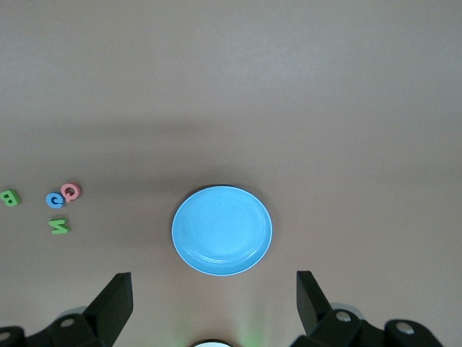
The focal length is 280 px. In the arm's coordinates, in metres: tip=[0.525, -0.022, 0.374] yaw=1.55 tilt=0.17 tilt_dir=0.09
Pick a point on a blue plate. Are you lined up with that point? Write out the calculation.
Blue plate: pixel (221, 228)
Going straight down, the gripper lands at: (220, 150)
Error right in the picture: about -0.002 m
Error up in the picture: about -0.160 m
Picture right, in the arm's axes = (cos(yaw), sin(yaw)) = (cos(1.55), sin(1.55)) = (0.021, 1.000)
Picture up, in the arm's axes = (-sin(yaw), cos(yaw)) = (-1.000, 0.021)
Move = error right * picture right + error up * picture up = -0.002 * (0.021, 1.000) + (-0.160) * (-1.000, 0.021) = (0.160, -0.005) m
New position = tip + move = (0.525, -0.022) + (0.160, -0.005) = (0.685, -0.027) m
Distance to move = sqrt(0.160^2 + (-0.005)^2) = 0.160 m
Lined up (within 0.02 m)? 0.160 >= 0.02, so no
